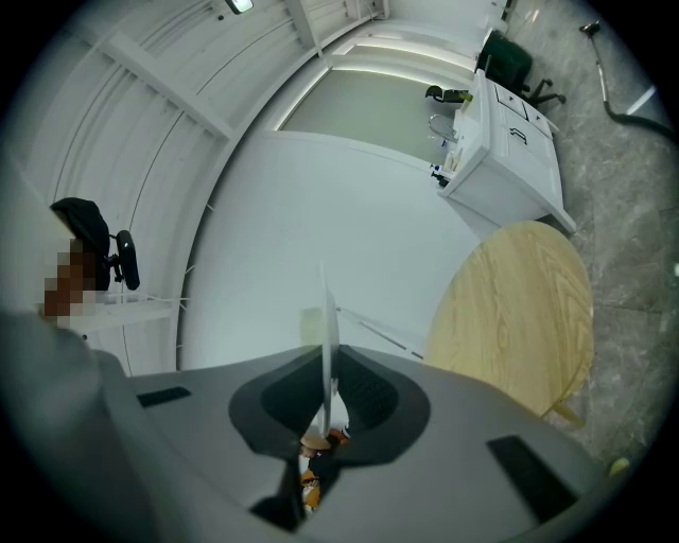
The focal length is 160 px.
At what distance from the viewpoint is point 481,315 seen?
13.56 inches

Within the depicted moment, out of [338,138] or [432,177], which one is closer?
[432,177]

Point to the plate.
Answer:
(329, 333)

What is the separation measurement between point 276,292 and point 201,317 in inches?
40.02

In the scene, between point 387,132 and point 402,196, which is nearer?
point 402,196

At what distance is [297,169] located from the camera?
114.6 centimetres

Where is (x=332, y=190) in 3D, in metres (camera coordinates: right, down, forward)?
(-0.045, -0.558, 1.083)

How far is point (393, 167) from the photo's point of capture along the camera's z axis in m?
1.01

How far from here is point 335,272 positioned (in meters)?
1.06

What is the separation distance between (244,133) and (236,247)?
134.0 cm

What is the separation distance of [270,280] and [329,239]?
0.55 meters

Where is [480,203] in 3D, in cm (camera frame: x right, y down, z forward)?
(91.2, -42.0, 79.4)

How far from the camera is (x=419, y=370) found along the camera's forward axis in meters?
0.07

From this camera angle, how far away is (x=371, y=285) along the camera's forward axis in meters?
1.01

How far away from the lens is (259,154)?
1.24 m

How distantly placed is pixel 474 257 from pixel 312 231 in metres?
0.94

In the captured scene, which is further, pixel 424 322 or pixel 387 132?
pixel 387 132

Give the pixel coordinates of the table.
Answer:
[519,309]

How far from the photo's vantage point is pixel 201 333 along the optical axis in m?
1.30
